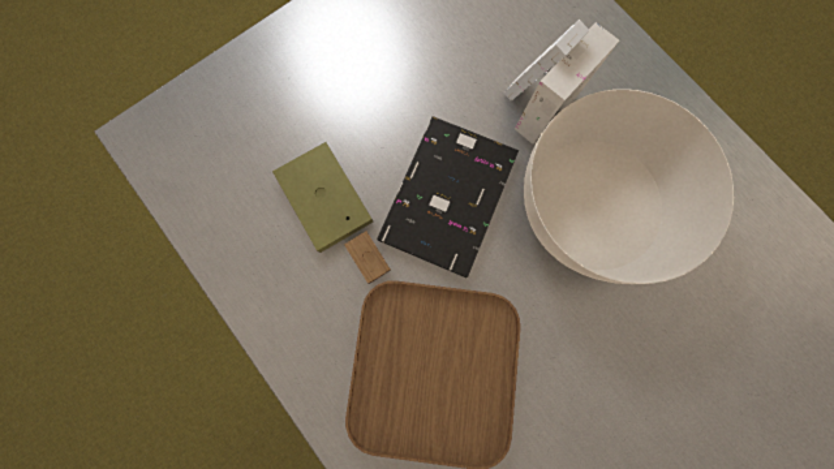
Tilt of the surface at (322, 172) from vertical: 90 deg
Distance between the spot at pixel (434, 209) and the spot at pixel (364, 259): 5 inches
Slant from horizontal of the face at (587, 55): 0 deg
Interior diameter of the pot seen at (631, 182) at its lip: 9 inches
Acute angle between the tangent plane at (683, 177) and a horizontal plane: 73 deg
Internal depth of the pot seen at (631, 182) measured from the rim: 4 inches
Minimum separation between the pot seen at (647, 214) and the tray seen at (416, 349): 3 inches
